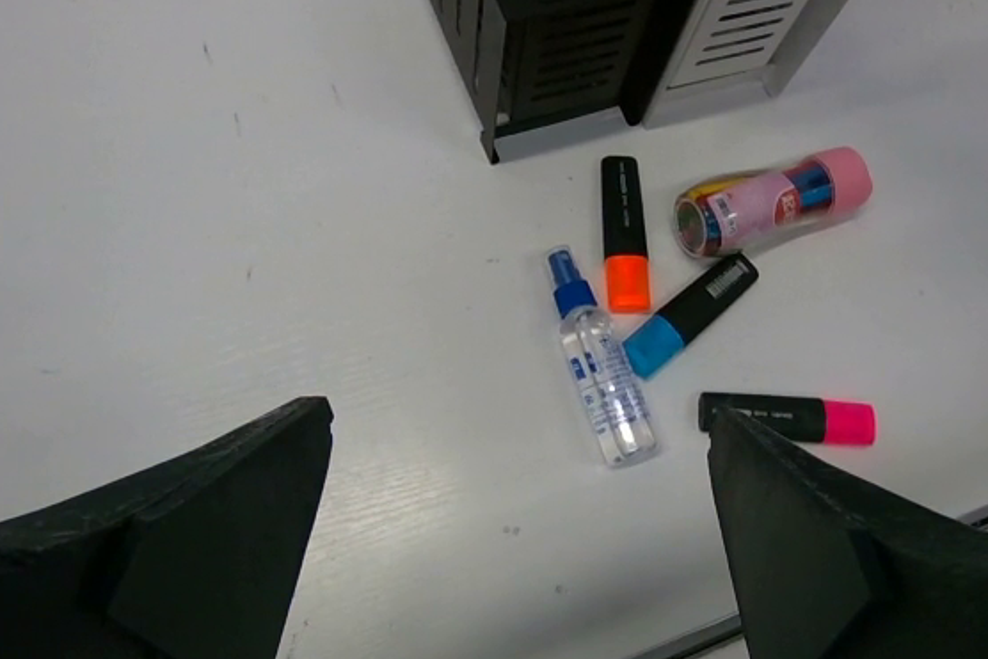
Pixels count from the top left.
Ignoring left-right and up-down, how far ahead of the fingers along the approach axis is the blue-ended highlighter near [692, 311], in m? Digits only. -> 0.198
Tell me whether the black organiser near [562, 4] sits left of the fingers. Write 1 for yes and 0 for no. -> 0
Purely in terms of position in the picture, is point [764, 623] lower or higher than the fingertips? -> lower
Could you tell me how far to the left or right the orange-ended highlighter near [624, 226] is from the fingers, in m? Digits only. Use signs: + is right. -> 0.054
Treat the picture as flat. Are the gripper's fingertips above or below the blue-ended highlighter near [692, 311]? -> below
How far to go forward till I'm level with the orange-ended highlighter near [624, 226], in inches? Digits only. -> 9.7
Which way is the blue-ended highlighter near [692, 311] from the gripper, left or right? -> right
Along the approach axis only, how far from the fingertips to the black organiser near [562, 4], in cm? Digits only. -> 25.4
